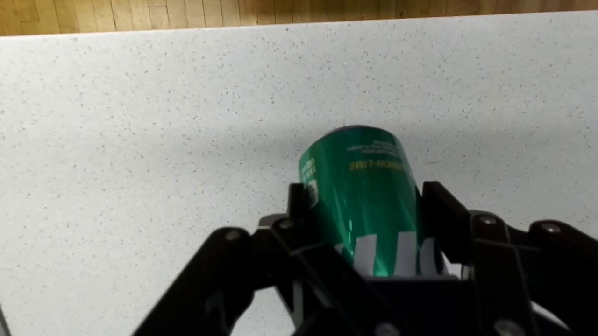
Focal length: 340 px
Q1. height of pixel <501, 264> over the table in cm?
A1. 30.1cm

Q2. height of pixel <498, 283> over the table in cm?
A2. 30.8cm

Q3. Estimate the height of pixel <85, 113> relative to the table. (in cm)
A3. 0.0cm

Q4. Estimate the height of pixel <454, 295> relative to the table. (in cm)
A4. 30.3cm

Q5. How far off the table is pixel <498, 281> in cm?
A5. 30.8cm

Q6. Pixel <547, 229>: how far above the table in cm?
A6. 27.8cm

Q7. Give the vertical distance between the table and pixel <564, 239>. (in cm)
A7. 28.3cm

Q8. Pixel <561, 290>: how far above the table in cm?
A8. 28.7cm

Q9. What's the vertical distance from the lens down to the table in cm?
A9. 37.5cm

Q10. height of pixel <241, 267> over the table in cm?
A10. 27.8cm

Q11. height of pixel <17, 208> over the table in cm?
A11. 0.0cm

